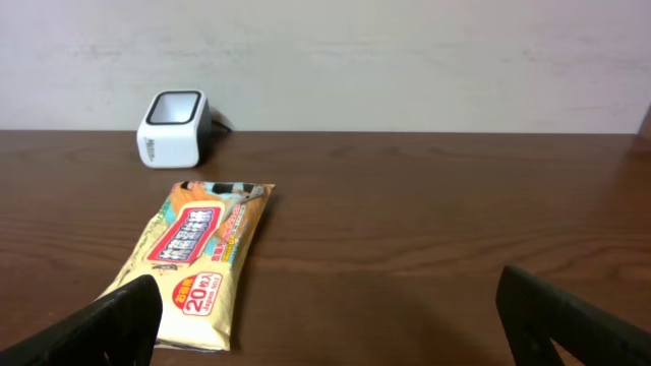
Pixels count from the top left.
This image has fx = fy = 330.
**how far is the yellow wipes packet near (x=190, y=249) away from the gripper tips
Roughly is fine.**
23 centimeters.

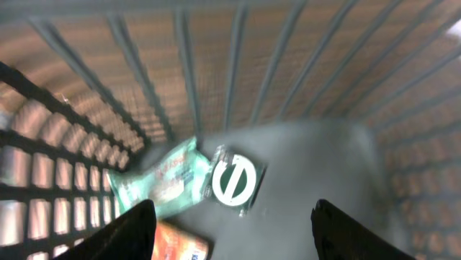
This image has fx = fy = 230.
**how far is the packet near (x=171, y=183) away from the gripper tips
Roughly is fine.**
20 centimeters.

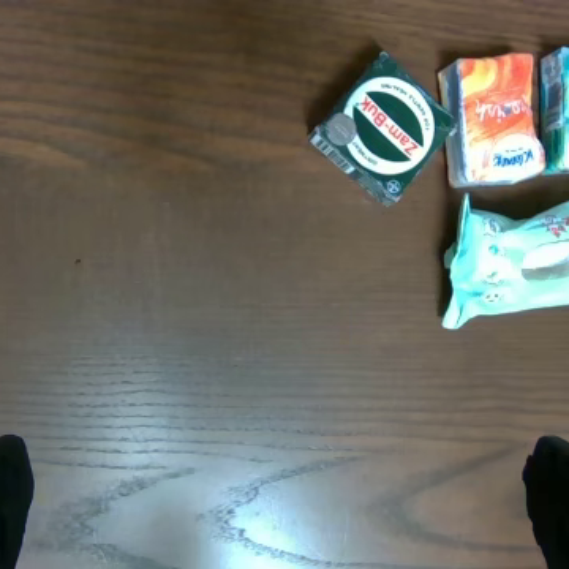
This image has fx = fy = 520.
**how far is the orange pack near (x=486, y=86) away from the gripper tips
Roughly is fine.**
28 centimeters.

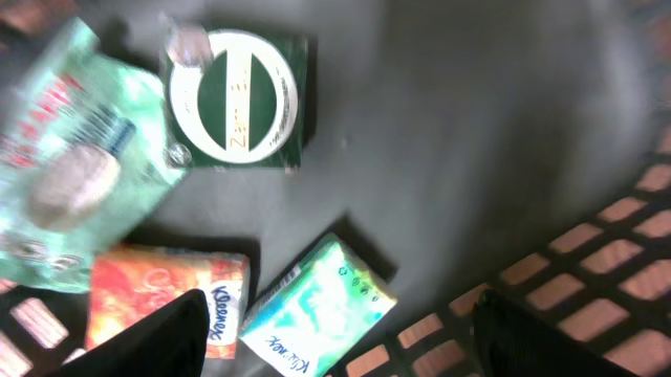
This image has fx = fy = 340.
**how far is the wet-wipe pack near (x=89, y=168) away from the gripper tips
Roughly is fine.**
13 centimeters.

